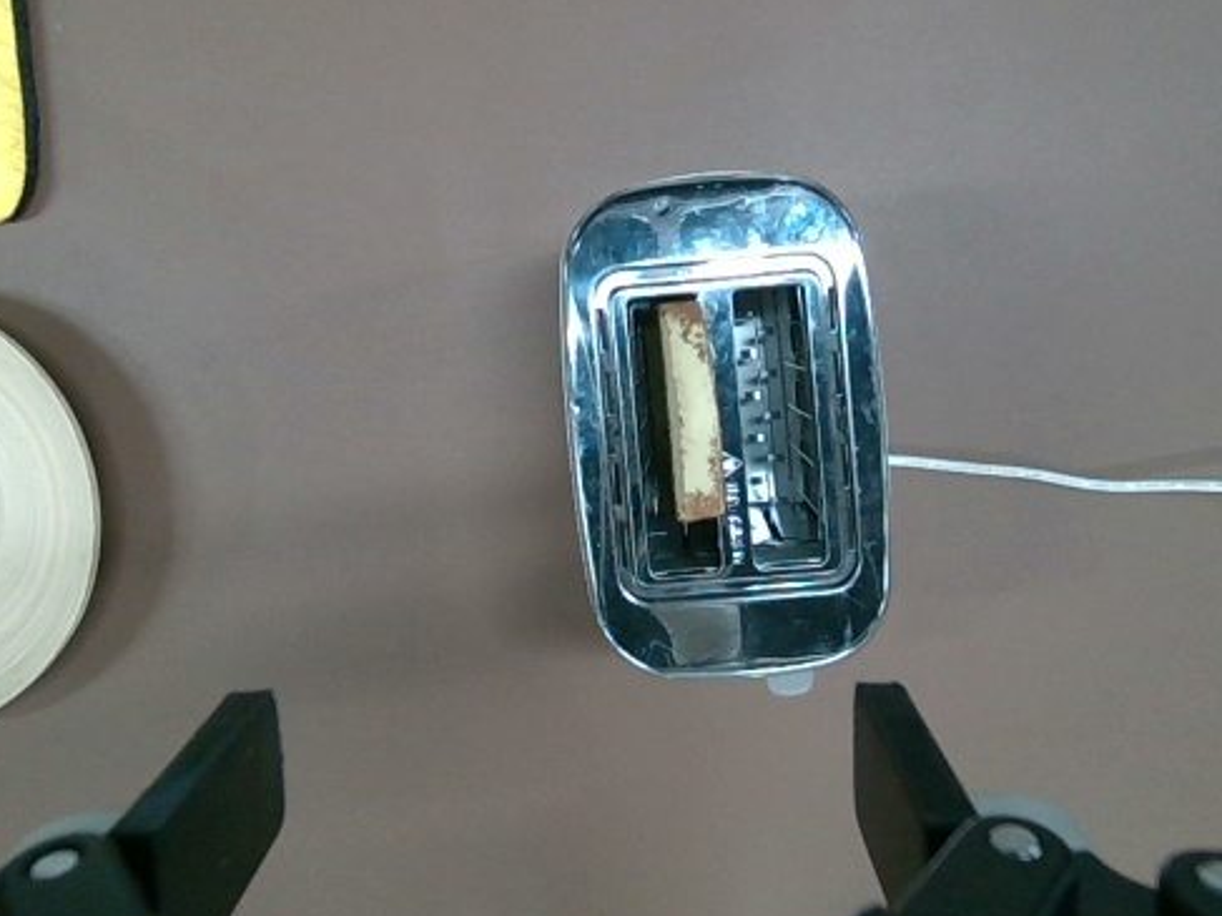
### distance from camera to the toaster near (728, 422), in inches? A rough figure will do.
About 19 inches

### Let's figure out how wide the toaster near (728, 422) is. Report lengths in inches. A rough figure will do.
About 6 inches

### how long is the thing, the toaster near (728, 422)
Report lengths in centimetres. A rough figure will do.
About 25 centimetres

